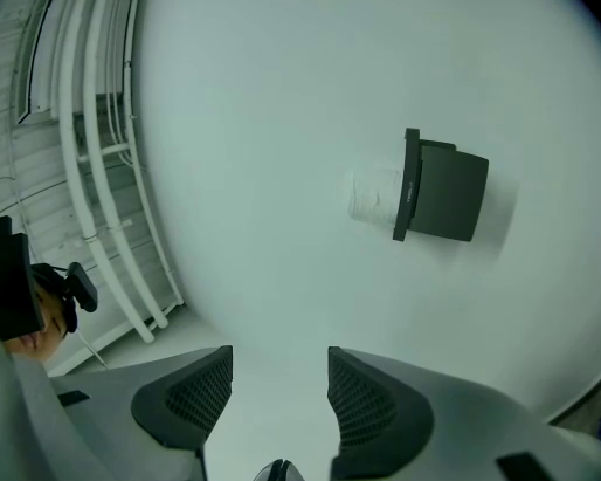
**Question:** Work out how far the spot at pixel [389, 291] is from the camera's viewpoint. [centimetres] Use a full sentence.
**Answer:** The distance between the lens and the spot at pixel [389, 291] is 43.4 centimetres.

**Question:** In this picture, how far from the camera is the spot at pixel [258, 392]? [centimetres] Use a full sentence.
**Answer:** The spot at pixel [258, 392] is at a depth of 80.4 centimetres.

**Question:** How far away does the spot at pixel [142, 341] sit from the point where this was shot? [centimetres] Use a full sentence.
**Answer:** Measured from the camera, the spot at pixel [142, 341] is 97.8 centimetres away.

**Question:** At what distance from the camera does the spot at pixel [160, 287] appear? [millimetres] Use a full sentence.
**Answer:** Seen from the camera, the spot at pixel [160, 287] lies at a depth of 1287 millimetres.

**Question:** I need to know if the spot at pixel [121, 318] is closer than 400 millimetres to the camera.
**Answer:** Nope

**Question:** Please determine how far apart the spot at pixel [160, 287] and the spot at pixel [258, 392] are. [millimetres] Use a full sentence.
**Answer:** As the crow flies, the spot at pixel [160, 287] to the spot at pixel [258, 392] is 1244 millimetres.

